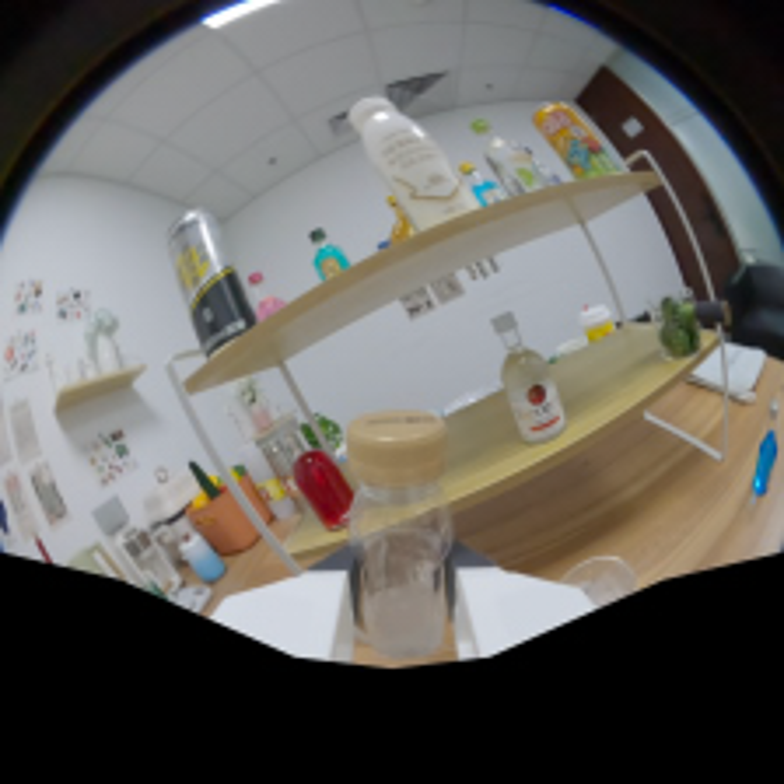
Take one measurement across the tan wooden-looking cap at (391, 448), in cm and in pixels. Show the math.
True span ≈ 2.9 cm
Edge pixels: (348, 448), (442, 448)
Span in pixels = 442 - 348 = 94 px
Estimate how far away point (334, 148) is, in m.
1.71
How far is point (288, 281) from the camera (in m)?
2.00
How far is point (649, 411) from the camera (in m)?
0.37
